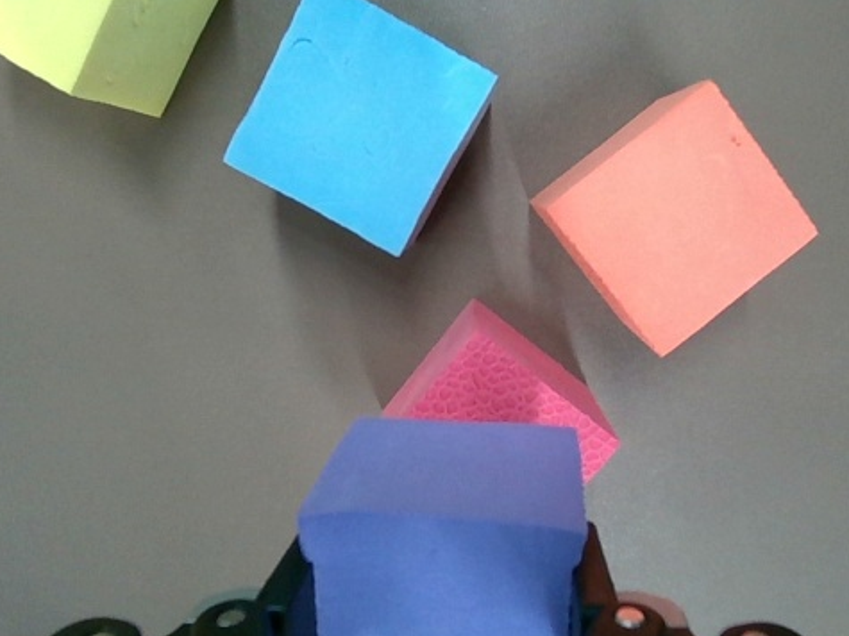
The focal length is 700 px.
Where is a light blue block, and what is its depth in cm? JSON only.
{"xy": [360, 113], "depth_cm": 20.1}
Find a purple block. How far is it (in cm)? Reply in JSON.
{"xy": [442, 579], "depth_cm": 13.4}
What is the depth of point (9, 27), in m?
0.192
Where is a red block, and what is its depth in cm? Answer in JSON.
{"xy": [506, 404], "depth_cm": 21.6}
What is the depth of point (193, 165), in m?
0.259
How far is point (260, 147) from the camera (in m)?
0.202
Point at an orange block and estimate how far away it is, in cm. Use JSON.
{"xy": [676, 213], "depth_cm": 20.9}
